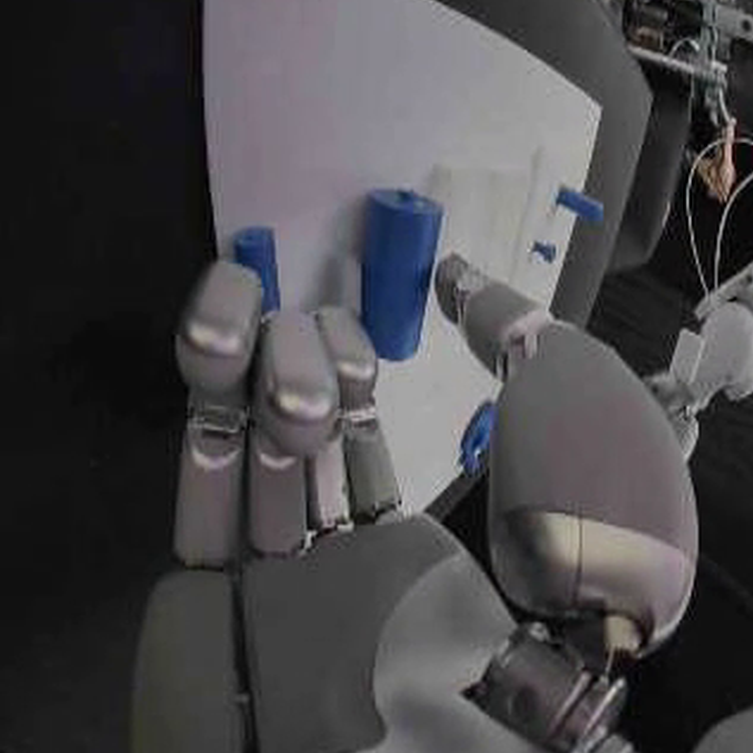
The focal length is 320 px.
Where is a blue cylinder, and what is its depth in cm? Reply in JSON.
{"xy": [402, 229], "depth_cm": 12.9}
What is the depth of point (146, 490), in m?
0.116
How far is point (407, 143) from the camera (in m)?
0.143
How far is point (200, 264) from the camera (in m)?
0.104
